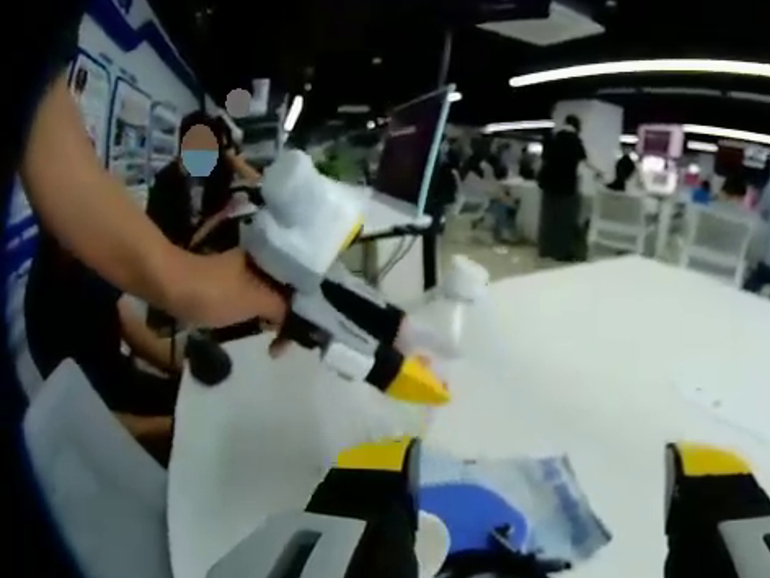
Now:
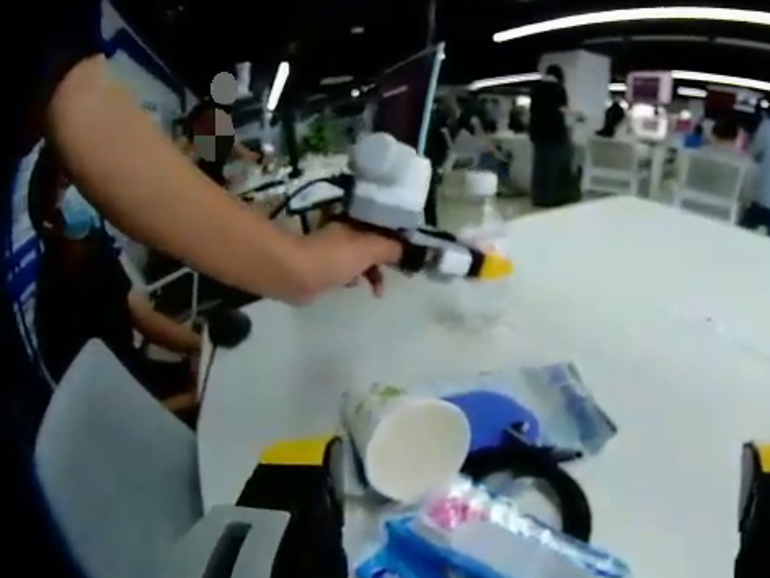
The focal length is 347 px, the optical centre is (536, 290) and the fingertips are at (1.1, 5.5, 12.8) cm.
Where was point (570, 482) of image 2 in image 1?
out of view
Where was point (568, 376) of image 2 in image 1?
[562, 472]
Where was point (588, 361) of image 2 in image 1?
[583, 450]
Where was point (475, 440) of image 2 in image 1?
[455, 543]
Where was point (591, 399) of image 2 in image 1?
[585, 502]
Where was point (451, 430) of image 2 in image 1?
[427, 537]
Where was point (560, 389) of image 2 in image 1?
[553, 488]
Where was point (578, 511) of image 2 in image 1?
out of view
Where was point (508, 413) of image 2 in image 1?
[493, 512]
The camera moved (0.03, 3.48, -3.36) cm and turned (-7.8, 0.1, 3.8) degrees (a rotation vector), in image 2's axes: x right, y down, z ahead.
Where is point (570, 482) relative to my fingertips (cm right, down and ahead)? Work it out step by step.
Same point in image 1: out of view, so can't triangulate
Depth ≈ 21.7 cm
Right of the camera ≈ 2.4 cm
Down from the camera ≈ 13.5 cm
From the fingertips = (right, down, depth) - fingertips = (2.4, 13.5, 21.7) - (1.1, 5.5, 12.8) = (1.3, 8.0, 8.9) cm
Between the fingers? no
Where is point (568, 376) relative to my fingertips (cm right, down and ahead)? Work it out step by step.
Same point in image 1: (562, 472)
Lens distortion: too large to triangulate
Depth ≈ 30.8 cm
Right of the camera ≈ 2.9 cm
Down from the camera ≈ 7.8 cm
From the fingertips = (right, down, depth) - fingertips = (2.9, 7.8, 30.8) - (1.1, 5.5, 12.8) = (1.8, 2.3, 18.0) cm
Between the fingers? no
